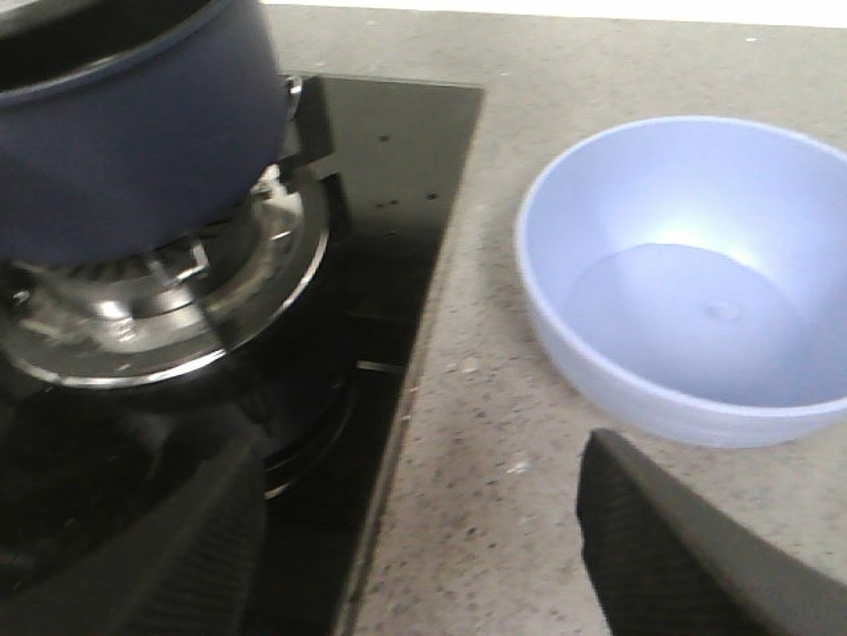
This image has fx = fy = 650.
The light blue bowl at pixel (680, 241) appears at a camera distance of 31.6 centimetres.
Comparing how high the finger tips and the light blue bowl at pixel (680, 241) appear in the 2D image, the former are lower.
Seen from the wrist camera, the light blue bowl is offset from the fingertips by 12.5 centimetres right.
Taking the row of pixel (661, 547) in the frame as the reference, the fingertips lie above it.
